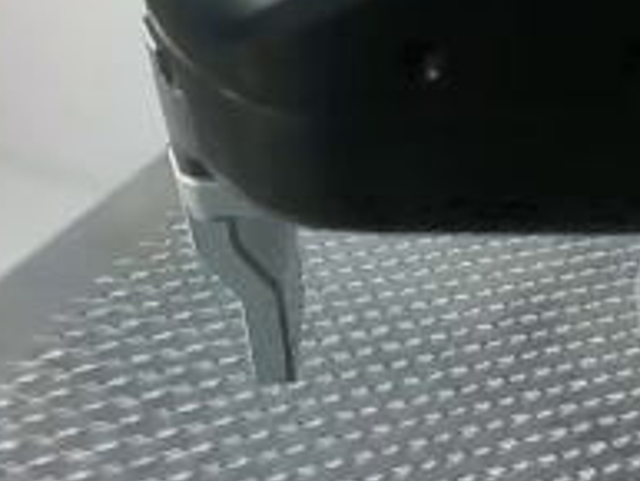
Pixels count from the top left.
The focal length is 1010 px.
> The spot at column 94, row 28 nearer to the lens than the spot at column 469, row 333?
No
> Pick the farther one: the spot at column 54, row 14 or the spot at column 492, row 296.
Of the two, the spot at column 54, row 14 and the spot at column 492, row 296, the farther is the spot at column 54, row 14.
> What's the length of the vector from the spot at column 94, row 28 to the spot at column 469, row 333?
As the crow flies, the spot at column 94, row 28 to the spot at column 469, row 333 is 127 cm.
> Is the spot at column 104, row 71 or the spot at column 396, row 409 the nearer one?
Weighing the spot at column 104, row 71 against the spot at column 396, row 409 for camera distance, the nearer is the spot at column 396, row 409.
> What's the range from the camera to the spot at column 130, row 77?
The distance from the camera to the spot at column 130, row 77 comes out to 170 cm.
